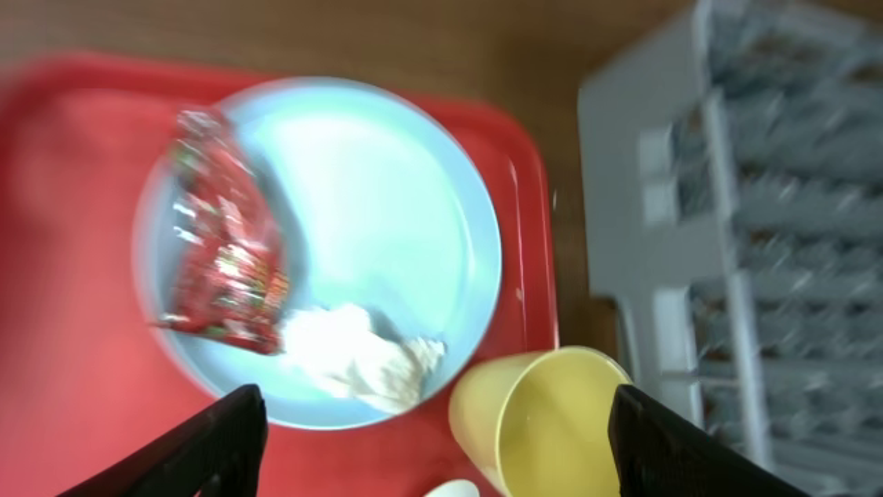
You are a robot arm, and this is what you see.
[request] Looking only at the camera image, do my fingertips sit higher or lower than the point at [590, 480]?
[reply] Higher.
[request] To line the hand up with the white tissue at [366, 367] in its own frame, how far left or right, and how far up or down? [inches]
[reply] Left by 1.4 inches, down by 2.9 inches.
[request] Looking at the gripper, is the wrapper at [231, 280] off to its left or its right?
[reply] Left.
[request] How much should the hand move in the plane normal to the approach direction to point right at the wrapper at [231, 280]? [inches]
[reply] Left by 4.1 inches, down by 1.5 inches.
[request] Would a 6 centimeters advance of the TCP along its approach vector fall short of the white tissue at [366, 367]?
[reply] Yes.
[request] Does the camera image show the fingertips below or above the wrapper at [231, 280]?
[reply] Below.
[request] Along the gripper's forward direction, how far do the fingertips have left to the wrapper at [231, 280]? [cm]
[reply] Roughly 12.1 centimeters.
